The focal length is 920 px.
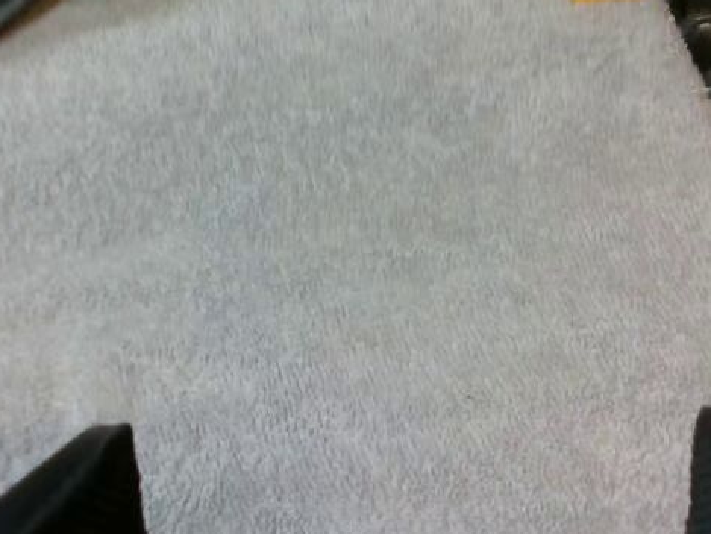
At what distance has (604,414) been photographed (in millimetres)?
273

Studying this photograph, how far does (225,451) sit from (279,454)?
17 mm

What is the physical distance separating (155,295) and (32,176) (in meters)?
0.076

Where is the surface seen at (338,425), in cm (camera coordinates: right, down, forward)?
(-0.5, 4.8, 27.8)

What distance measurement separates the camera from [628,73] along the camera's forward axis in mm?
342

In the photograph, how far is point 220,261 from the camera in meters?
0.315

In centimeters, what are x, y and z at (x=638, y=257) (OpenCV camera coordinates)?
(9.2, -0.3, 30.0)

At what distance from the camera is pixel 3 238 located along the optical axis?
12.98 inches

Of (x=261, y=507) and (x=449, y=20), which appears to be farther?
(x=449, y=20)

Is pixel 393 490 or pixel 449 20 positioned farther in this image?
pixel 449 20

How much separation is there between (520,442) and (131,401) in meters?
0.120

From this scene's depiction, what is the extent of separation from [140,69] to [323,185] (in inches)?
3.84

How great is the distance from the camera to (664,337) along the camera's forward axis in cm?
28.4

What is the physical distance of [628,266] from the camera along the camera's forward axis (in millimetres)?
299

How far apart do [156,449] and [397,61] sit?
17.3cm

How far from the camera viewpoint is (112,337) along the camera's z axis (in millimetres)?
303

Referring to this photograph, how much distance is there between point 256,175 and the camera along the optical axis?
0.333m

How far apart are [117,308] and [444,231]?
11.3 cm

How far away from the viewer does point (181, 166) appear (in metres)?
0.339

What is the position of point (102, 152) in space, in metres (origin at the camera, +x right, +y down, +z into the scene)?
(-0.095, -0.043, 0.347)
